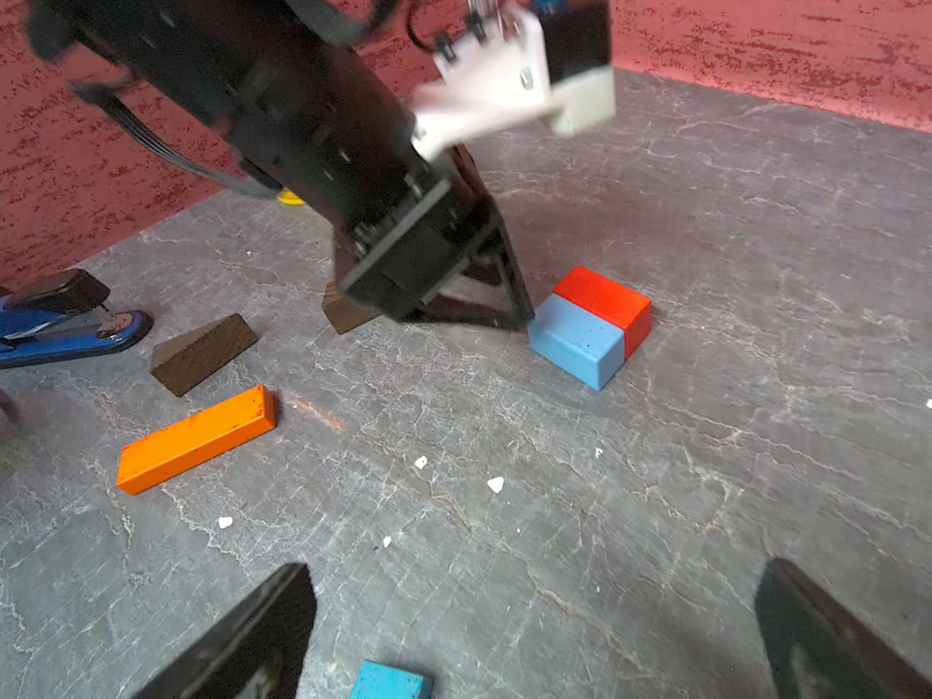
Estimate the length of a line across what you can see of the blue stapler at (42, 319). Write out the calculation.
Actual size ≈ 6.5 cm
Edge pixels: (36, 282), (49, 361)
Apparent size = √((49 − 36)² + (361 − 282)²) = 80 px
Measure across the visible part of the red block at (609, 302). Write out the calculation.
Actual size ≈ 6.4 cm
Edge pixels: (572, 269), (646, 335)
Apparent size = √((646 − 572)² + (335 − 269)²) = 99 px
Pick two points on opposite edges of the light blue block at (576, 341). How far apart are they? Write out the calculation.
Actual size ≈ 3.7 cm
Edge pixels: (561, 367), (593, 314)
Apparent size = √((593 − 561)² + (367 − 314)²) = 62 px
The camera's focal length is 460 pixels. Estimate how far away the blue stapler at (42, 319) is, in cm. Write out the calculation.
Depth = focal length × actual size / apparent size = 460 × 6.5 / 80 = 37.4 cm
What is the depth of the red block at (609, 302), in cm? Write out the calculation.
Depth = focal length × actual size / apparent size = 460 × 6.4 / 99 = 29.7 cm
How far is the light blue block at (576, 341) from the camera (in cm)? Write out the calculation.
Depth = focal length × actual size / apparent size = 460 × 3.7 / 62 = 27.5 cm
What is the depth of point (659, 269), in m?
0.350
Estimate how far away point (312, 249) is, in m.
0.438
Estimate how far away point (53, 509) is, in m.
0.291
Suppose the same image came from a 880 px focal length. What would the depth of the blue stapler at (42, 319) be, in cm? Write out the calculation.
Depth = focal length × actual size / apparent size = 880 × 6.5 / 80 = 71.5 cm
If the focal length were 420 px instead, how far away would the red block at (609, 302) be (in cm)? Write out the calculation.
Depth = focal length × actual size / apparent size = 420 × 6.4 / 99 = 27.2 cm
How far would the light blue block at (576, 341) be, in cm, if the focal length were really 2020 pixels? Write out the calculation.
Depth = focal length × actual size / apparent size = 2020 × 3.7 / 62 = 120.5 cm
